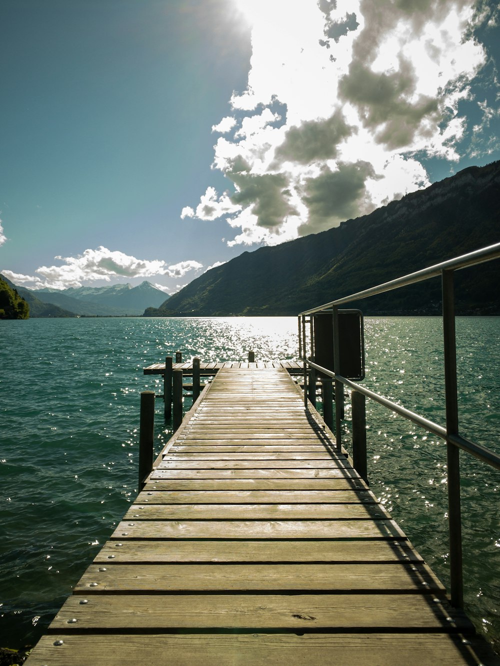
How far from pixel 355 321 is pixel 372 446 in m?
3.87

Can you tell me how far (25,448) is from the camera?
9.16m

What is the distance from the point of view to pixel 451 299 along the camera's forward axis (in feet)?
5.86

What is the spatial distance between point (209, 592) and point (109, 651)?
0.54m

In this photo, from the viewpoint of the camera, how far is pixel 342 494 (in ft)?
10.5

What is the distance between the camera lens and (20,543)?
5293 millimetres

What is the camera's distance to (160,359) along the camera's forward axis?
2875 cm

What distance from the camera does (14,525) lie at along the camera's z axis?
5.74m

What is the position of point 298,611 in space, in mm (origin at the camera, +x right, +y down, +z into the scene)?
(248, 1435, 1825)

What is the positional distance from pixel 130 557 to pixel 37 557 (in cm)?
387

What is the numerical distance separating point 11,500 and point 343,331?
7174mm

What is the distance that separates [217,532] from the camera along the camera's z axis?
102 inches

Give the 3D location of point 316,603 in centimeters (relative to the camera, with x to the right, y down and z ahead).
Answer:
(35, 143, 188)

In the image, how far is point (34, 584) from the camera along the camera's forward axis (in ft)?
14.7

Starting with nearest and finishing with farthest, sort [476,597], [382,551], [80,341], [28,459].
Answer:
[382,551] < [476,597] < [28,459] < [80,341]

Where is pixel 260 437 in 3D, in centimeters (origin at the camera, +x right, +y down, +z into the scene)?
(15, 149, 504)

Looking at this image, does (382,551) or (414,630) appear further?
(382,551)

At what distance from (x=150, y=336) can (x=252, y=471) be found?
60.0 meters

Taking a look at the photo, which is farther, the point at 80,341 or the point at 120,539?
the point at 80,341

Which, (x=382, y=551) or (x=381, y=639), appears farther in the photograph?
(x=382, y=551)

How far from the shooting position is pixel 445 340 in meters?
1.77

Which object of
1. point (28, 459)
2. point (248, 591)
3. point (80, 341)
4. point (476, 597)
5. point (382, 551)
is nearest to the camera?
point (248, 591)

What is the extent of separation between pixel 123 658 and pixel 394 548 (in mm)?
1729
